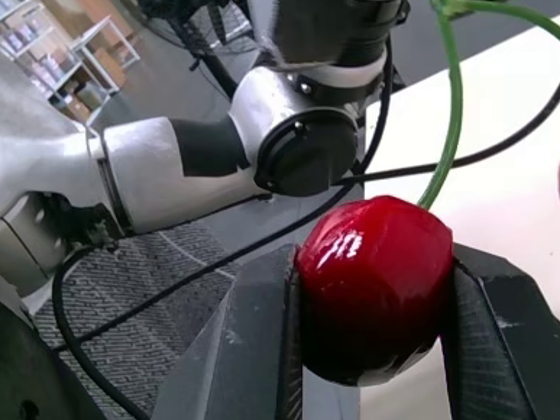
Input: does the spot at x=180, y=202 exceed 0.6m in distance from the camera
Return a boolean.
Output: False
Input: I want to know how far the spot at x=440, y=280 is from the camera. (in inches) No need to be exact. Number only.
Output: 3
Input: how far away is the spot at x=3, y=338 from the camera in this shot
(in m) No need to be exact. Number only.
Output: 0.27
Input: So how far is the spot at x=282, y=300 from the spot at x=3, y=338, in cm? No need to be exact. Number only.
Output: 24
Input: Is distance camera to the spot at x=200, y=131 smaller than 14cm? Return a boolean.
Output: False
